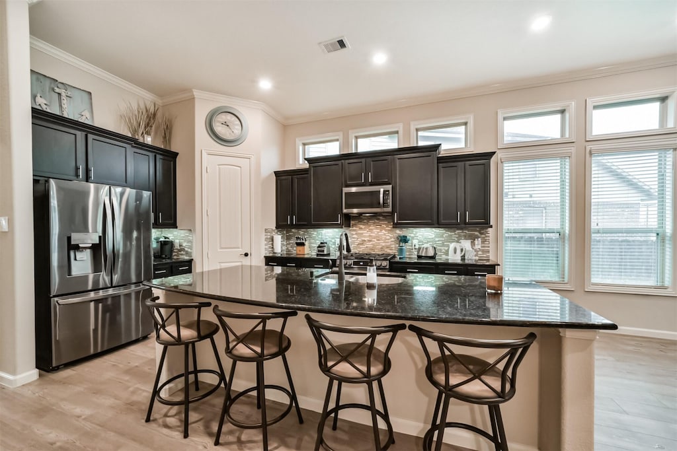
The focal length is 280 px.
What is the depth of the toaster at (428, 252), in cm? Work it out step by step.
Edges: (416, 252), (437, 252)
Real size ≈ 31.1 cm
Apparent size = 437 − 416 = 21 px
Depth = focal length × real size ÷ apparent size = 280 × 31.1 ÷ 21 = 414.7 cm
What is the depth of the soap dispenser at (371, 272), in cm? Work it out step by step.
Edges: (371, 259), (371, 289)
Real size ≈ 22.2 cm
Apparent size = 289 − 259 = 30 px
Depth = focal length × real size ÷ apparent size = 280 × 22.2 ÷ 30 = 207.2 cm
